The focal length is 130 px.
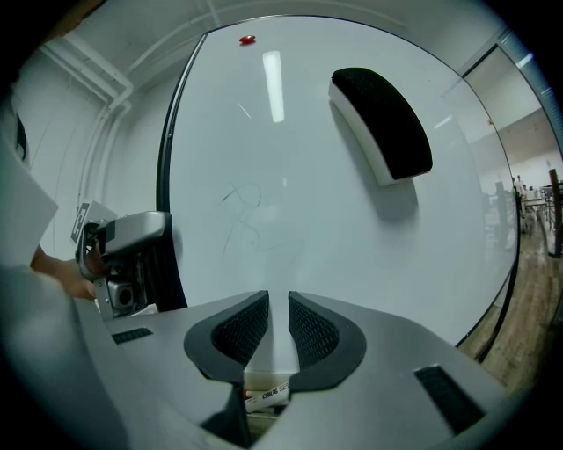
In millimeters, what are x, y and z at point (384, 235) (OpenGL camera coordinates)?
(89, -8, -98)

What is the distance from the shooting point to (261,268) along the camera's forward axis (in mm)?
107

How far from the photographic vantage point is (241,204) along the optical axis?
0.357ft

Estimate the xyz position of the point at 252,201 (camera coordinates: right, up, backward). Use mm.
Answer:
(-26, 21, -108)

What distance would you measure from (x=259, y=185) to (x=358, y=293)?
126mm

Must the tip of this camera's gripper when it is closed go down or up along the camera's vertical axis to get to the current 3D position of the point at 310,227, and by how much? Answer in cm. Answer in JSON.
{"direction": "up", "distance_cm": 5.3}

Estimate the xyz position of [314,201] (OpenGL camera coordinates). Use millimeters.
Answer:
(26, 20, -104)

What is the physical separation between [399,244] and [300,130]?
0.454 ft

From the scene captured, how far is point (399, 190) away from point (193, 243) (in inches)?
7.91

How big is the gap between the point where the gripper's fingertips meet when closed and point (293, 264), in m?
0.028

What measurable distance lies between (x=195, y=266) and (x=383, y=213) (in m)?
0.179

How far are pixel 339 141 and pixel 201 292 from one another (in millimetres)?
193

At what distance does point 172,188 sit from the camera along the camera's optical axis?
0.115 meters

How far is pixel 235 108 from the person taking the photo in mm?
112

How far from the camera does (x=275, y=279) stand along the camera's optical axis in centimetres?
10.6

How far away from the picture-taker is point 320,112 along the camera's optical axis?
10.4 centimetres

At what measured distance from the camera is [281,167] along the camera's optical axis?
0.106 metres

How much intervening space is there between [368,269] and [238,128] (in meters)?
0.178

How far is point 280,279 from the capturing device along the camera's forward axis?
0.345 feet

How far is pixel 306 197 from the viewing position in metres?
0.104

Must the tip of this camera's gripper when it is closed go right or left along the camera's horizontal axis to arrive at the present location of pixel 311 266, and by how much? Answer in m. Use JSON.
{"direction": "right", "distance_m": 0.031}

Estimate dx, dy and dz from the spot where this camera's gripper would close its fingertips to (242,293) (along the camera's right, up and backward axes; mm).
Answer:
(-32, -12, -13)
